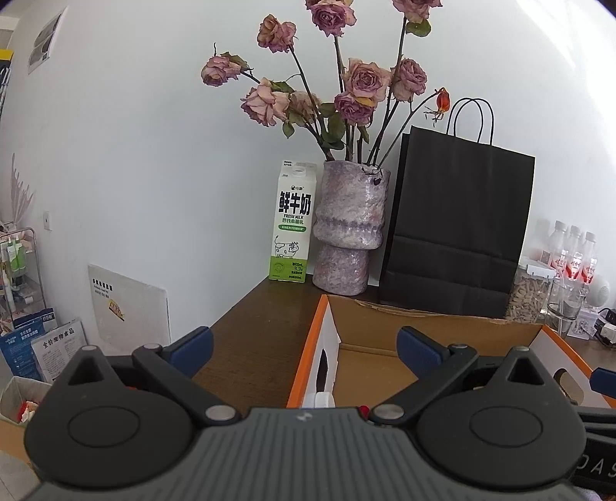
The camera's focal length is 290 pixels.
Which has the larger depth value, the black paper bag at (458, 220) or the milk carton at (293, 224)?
The milk carton
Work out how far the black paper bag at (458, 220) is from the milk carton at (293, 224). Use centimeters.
30.9 centimetres
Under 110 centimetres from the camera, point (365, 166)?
Yes
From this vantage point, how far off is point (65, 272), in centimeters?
93.7 centimetres
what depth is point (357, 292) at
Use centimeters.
55.0 centimetres
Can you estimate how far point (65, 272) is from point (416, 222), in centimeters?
133.9 centimetres
